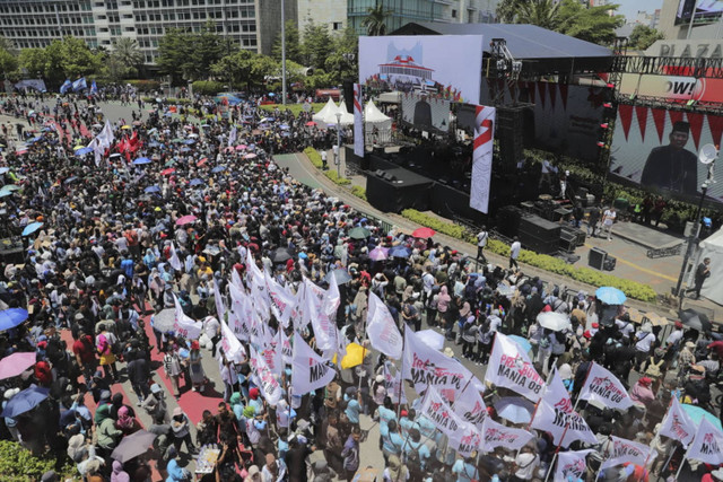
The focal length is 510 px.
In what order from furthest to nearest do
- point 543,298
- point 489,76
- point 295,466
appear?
point 489,76 → point 543,298 → point 295,466

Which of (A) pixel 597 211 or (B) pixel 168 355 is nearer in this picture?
(B) pixel 168 355

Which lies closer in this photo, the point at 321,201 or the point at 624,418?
the point at 624,418

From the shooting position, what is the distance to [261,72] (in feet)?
210

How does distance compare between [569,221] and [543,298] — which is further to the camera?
[569,221]

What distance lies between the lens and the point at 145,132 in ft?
121

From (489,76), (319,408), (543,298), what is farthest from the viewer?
(489,76)

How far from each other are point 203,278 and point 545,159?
23.5 meters

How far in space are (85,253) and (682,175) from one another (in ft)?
77.8

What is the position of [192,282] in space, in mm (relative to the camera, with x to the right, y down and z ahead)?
(-5127, 1269, 15344)

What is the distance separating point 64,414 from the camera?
29.4 feet

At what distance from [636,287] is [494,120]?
7.83 m

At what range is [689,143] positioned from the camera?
21.5 m

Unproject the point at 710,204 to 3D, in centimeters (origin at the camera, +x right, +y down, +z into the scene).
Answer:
(1454, -151, 2108)

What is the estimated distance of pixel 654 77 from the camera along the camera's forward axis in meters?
24.2

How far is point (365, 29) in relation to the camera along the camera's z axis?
76.4m

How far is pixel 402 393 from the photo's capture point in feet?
34.3

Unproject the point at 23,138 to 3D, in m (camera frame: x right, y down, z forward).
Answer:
(-28.62, -8.70, 42.75)

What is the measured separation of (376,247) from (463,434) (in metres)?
8.51

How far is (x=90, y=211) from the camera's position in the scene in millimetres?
20766

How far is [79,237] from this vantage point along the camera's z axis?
671 inches

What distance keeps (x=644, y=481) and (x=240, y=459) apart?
663cm

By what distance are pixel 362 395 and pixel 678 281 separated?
1261 cm
